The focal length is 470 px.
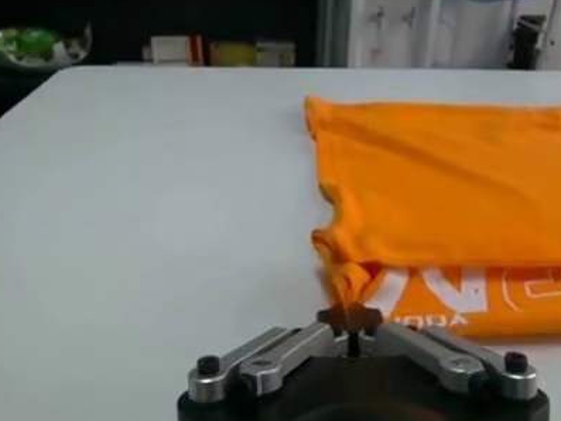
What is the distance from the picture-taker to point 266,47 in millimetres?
1745

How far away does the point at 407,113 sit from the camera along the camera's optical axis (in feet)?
1.514

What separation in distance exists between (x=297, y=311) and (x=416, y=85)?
405 mm

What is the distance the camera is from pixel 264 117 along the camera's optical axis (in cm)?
46.9

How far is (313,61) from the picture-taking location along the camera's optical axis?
5.983 feet

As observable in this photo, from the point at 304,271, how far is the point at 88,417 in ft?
0.423

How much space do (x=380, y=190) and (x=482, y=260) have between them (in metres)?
0.101

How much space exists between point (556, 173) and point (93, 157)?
0.385 m

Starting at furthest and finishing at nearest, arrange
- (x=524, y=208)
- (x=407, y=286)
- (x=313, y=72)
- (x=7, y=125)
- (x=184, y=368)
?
(x=313, y=72), (x=7, y=125), (x=524, y=208), (x=407, y=286), (x=184, y=368)

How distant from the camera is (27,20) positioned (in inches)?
68.71

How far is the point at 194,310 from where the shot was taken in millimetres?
251

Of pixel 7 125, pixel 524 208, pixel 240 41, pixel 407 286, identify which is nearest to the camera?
pixel 407 286

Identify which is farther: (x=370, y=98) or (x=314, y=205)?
(x=370, y=98)

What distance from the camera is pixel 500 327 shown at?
227 mm

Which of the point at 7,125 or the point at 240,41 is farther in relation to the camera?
the point at 240,41

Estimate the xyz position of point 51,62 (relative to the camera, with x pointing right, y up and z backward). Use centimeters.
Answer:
(-74.4, 48.3, -157.8)

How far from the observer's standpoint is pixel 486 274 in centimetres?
26.2

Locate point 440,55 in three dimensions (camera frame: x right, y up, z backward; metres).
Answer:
(0.685, 0.663, -1.920)

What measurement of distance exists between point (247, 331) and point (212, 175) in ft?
0.539

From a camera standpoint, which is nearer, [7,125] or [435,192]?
[435,192]

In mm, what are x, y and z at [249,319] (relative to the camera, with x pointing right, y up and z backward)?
(-15, -56, -243)

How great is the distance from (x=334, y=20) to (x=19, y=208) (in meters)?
1.463

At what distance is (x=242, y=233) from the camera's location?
1.005 feet
